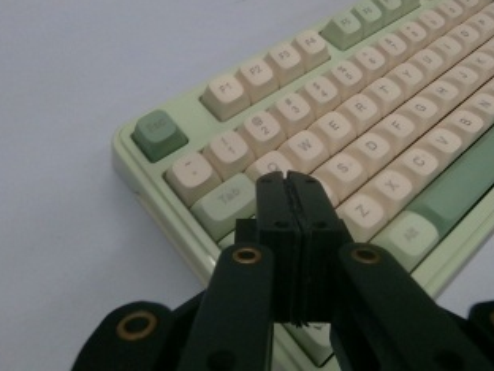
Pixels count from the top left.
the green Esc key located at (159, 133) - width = 0.020 m
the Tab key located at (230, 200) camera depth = 0.137 m
